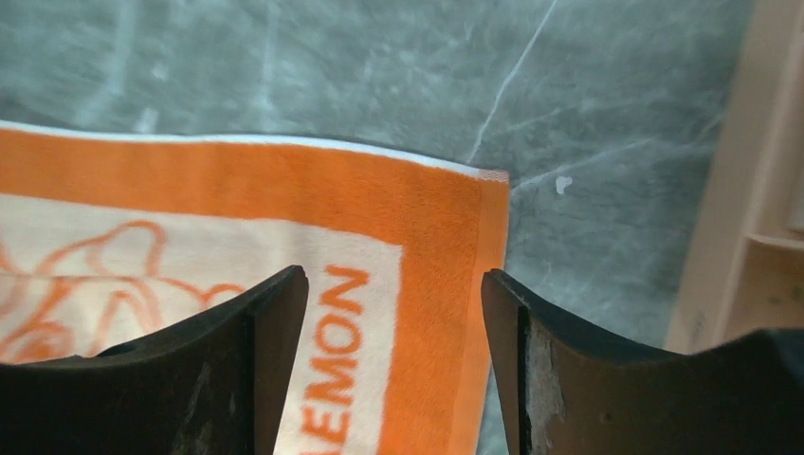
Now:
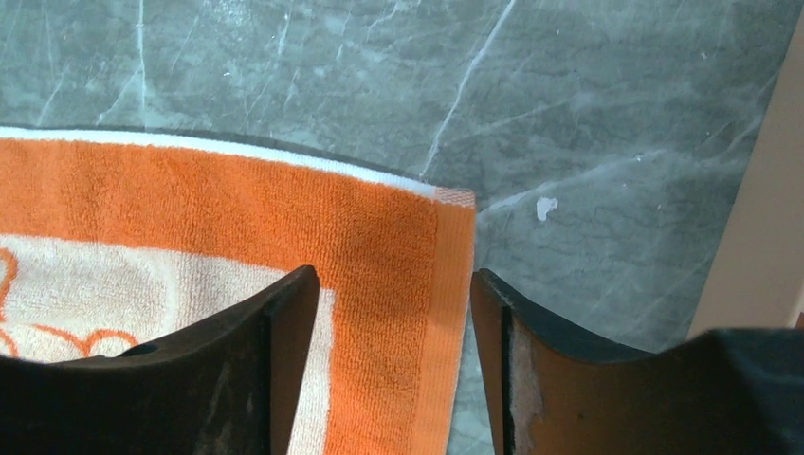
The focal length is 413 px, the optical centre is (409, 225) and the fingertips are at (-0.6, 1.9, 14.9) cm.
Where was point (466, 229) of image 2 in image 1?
[503, 200]
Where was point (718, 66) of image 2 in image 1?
[686, 78]
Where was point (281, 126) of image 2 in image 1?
[364, 128]
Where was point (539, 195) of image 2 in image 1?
[557, 175]
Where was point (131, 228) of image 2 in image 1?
[249, 205]
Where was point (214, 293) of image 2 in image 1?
[309, 253]
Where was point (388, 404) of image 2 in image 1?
[441, 338]
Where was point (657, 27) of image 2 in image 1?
[640, 51]
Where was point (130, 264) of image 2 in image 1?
[246, 232]
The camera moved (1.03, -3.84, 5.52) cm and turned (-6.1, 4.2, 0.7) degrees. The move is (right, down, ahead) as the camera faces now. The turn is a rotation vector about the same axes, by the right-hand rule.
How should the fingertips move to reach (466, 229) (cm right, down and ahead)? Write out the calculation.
Same point in image 1: (503, 200)
Lens distortion: small
Without the rotation = (503, 200) rotated by (6.1, -4.2, -0.7) degrees = (472, 155)
Disparity in y = 155 - 229 = -74 px
Pixels from centre = 155 - 225 = -70 px
Depth = (focal length · move down - pixels from centre · move ahead) / disparity = (413 · (-3.84) - (-70) · 5.52) / (-74) = (-1585.92 - (-386.4)) / (-74) = -1199.52 / (-74) = 16.2 cm
Right of the camera = (x - centre x) · depth / focal length = (466 - 409) · 16.2 / 413 = 2.2 cm
Down from the camera = (y - centre y) · depth / focal length = (229 - 225) · 16.2 / 413 = 0.2 cm
Offset = (right, down, depth) - fingertips = (2.2, 0.2, 16.2) - (-0.6, 1.9, 14.9) = (2.8, -1.7, 1.3) cm
If I closed now, would that point be between the fingertips? no
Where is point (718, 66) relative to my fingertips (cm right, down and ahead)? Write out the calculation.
Same point in image 1: (686, 78)
Lens distortion: small
Without the rotation = (686, 78) rotated by (6.1, -4.2, -0.7) degrees = (653, 31)
Disparity in x = 653 - 718 = -65 px
Pixels from centre = 653 - 409 = 244 px
Depth = (focal length · move right - pixels from centre · move ahead) / disparity = (413 · 1.03 - 244 · 5.52) / (-65) = (425.39 - 1346.88) / (-65) = -921.49 / (-65) = 14.2 cm
Right of the camera ≈ 10.8 cm
Down from the camera ≈ -5.5 cm
Offset = (right, down, depth) - fingertips = (10.8, -5.5, 14.2) - (-0.6, 1.9, 14.9) = (11.4, -7.4, -0.7) cm
If I closed now, would that point be between the fingertips? no
